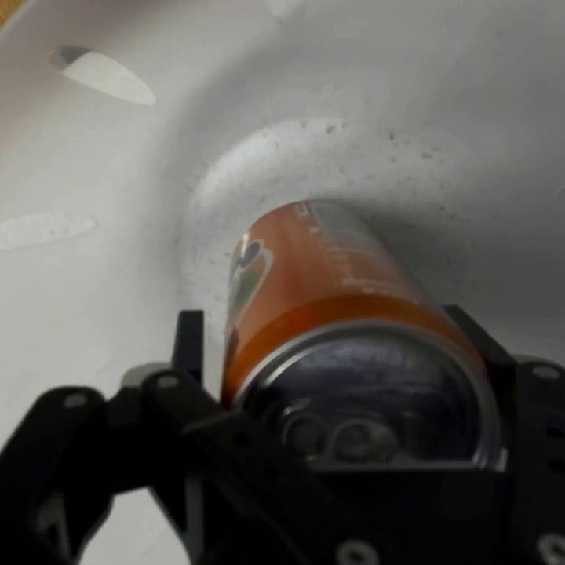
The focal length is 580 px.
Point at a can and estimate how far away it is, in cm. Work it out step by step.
Pixel: (353, 367)
Edge pixels: (227, 335), (464, 335)
Size in the image = 464 − 227 = 237 px
Real size ≈ 5.1 cm
Depth = focal length × real size / size in the image = 580 × 5.1 / 237 = 12.5 cm
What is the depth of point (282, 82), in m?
0.200
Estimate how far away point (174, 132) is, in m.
0.203
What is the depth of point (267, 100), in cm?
20.2
